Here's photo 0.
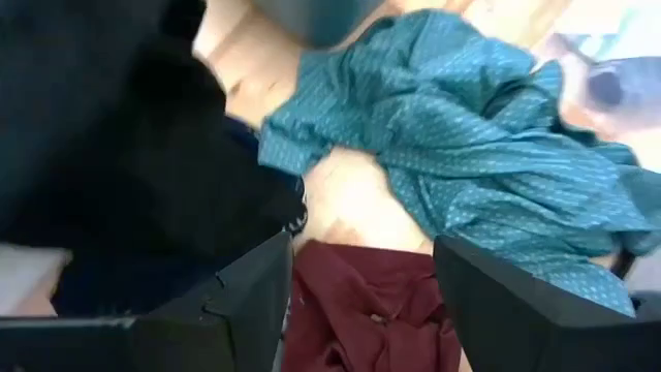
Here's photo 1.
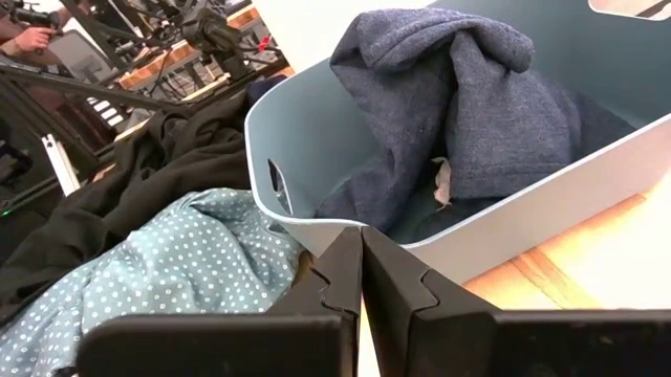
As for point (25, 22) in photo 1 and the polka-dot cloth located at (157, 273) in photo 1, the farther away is point (25, 22) in photo 1.
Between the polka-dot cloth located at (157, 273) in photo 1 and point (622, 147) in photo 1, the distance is 29.0 cm.
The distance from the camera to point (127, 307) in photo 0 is 30.4 cm.
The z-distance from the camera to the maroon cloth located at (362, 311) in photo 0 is 33.4 cm.
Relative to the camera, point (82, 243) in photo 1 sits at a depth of 33.9 cm.
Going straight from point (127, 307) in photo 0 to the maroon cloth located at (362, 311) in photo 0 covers 22.0 cm.
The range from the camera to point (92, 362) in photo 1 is 3.4 cm.
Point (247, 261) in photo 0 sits 8.3 cm from the camera.
